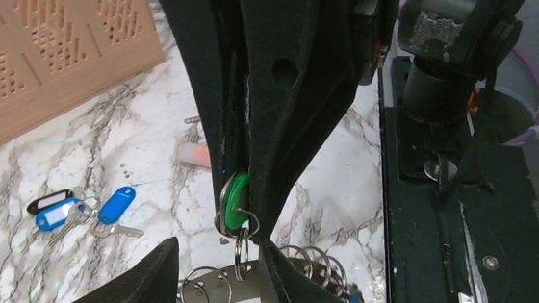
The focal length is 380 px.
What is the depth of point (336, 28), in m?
0.115
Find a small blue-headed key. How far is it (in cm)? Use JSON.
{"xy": [119, 201], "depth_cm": 38.1}
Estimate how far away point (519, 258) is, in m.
0.301
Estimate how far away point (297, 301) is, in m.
0.086
